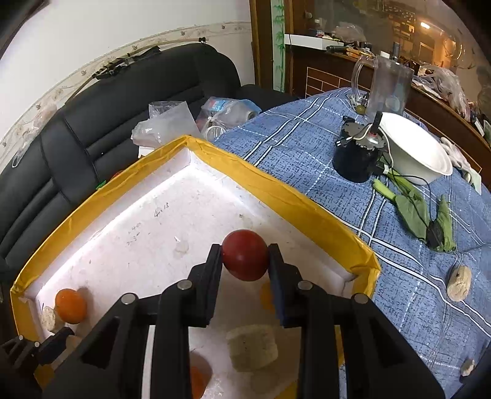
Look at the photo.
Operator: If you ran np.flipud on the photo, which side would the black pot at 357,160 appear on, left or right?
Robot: right
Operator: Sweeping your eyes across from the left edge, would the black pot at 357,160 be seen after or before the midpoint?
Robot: after
